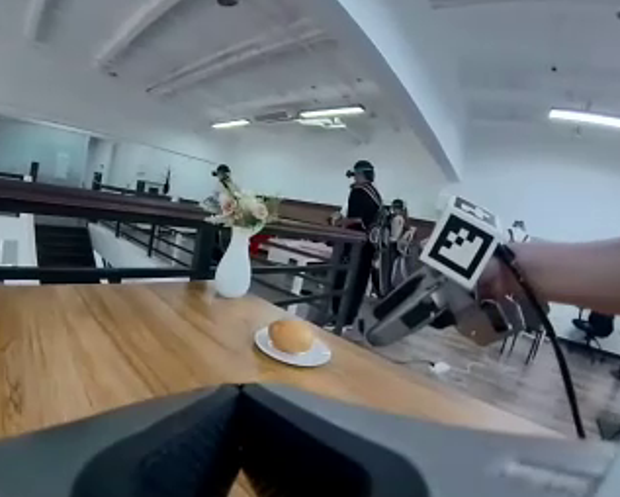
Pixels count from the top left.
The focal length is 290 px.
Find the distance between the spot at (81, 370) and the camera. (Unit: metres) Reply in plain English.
Relative to the camera, the spot at (81, 370) sits at a depth of 0.30 m.

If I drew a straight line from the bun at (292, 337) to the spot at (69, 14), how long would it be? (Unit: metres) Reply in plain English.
The distance from the bun at (292, 337) to the spot at (69, 14) is 5.34 m.

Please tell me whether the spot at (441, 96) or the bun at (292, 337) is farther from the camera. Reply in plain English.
Depth comparison of the spot at (441, 96) and the bun at (292, 337): the farther is the spot at (441, 96).

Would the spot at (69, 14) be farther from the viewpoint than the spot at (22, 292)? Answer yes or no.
yes

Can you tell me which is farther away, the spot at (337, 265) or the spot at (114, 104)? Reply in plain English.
Given the spot at (337, 265) and the spot at (114, 104), the farther one from the lens is the spot at (114, 104).

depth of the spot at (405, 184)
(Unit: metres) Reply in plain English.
From the look of it, the spot at (405, 184) is 4.93 m from the camera.

